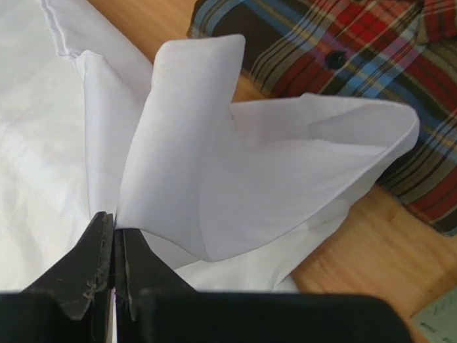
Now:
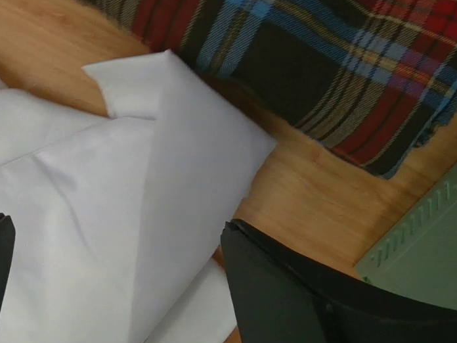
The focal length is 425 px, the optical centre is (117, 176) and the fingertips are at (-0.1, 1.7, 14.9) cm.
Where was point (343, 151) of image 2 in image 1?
[416, 208]
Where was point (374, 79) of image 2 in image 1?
[449, 157]
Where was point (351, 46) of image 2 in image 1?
[434, 132]
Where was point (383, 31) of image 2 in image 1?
out of view
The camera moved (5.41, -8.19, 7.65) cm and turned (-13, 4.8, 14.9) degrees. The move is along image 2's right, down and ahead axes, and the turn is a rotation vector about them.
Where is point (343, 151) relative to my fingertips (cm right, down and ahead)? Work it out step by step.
In image 1: (416, 208)
Lens distortion: small
With the camera's turn undone = (416, 208) rotated by (13, -4.8, -14.9) degrees = (359, 41)
Disparity in y = 41 - 151 = -110 px
Pixels from centre = 41 - 176 = -135 px
Depth = (focal length * move down - pixels from centre * move ahead) / disparity = (425 * (-8.19) - (-135) * 7.65) / (-110) = (-3480.75 - (-1032.75)) / (-110) = -2448 / (-110) = 22.3 cm
Right of the camera = (x - centre x) * depth / focal length = (343 - 117) * 22.3 / 425 = 11.9 cm
Down from the camera = (y - centre y) * depth / focal length = (151 - 176) * 22.3 / 425 = -1.3 cm
Offset = (right, down, depth) - fingertips = (11.9, -1.3, 22.3) - (-0.1, 1.7, 14.9) = (12.0, -3.0, 7.4) cm
Between the fingers? no
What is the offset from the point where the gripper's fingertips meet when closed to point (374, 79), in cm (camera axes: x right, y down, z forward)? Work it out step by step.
In image 1: (449, 157)
Lens distortion: small
With the camera's turn undone = (449, 157) rotated by (13, -4.8, -14.9) degrees = (384, -19)
Disparity in y = -19 - 79 = -98 px
Pixels from centre = -19 - 176 = -195 px
Depth = (focal length * move down - pixels from centre * move ahead) / disparity = (425 * (-8.19) - (-195) * 7.65) / (-98) = (-3480.75 - (-1491.75)) / (-98) = -1989 / (-98) = 20.3 cm
Right of the camera = (x - centre x) * depth / focal length = (374 - 117) * 20.3 / 425 = 12.3 cm
Down from the camera = (y - centre y) * depth / focal length = (79 - 176) * 20.3 / 425 = -4.6 cm
Offset = (right, down, depth) - fingertips = (12.3, -4.6, 20.3) - (-0.1, 1.7, 14.9) = (12.4, -6.3, 5.4) cm
Between the fingers? no
